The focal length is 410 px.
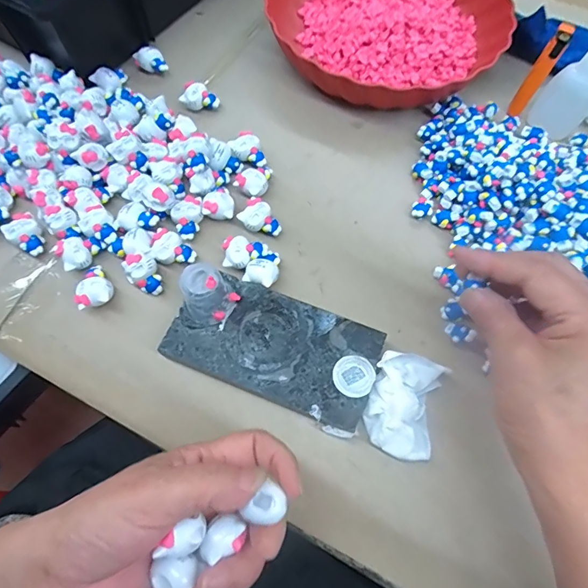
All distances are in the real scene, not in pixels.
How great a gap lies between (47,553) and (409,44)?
1.568ft

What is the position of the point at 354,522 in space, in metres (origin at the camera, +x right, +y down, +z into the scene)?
(0.040, 0.152, 0.270)

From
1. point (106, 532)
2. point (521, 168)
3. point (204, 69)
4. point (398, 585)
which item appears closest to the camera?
point (106, 532)

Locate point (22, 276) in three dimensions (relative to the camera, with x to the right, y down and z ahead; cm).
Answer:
(-21.7, -1.4, 32.4)

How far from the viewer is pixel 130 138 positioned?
0.34 meters

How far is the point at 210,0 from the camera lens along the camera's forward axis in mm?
472

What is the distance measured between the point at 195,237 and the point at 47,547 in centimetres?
22.2

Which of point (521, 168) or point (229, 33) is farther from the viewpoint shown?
point (229, 33)

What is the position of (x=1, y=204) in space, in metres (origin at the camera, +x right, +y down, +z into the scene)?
(-0.241, -0.073, 0.335)

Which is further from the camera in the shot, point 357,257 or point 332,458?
point 357,257

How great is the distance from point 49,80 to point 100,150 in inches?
4.67

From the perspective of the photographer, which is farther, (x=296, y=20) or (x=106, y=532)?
(x=296, y=20)

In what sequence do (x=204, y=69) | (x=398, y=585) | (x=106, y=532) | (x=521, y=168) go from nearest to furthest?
(x=106, y=532) < (x=398, y=585) < (x=521, y=168) < (x=204, y=69)

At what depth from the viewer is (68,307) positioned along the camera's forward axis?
1.043 feet

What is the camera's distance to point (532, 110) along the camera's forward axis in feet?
1.31

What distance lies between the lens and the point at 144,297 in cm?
31.9

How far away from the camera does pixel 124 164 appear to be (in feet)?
1.12

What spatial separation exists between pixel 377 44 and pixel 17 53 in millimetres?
358

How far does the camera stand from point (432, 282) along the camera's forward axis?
32.9 cm

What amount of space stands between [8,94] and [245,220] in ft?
0.82

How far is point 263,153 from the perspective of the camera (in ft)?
1.20

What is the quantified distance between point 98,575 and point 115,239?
0.23m

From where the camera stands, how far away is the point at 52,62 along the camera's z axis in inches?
15.68
